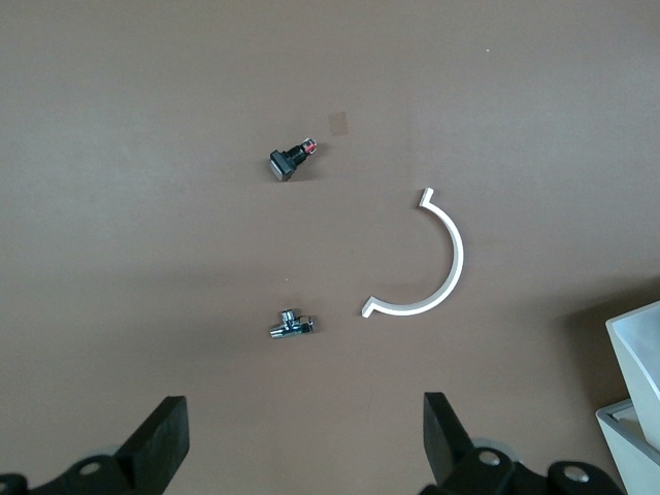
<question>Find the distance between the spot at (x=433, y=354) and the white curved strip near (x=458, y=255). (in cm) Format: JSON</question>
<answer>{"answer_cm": 14.8}</answer>
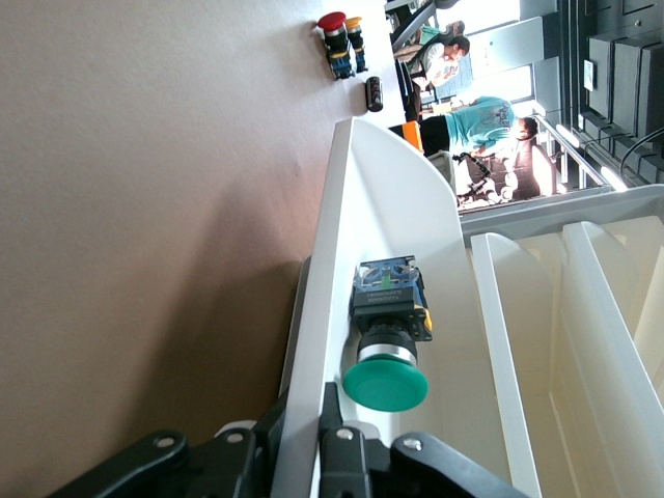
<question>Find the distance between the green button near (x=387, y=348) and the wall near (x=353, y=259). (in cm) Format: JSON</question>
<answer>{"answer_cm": 7.4}</answer>
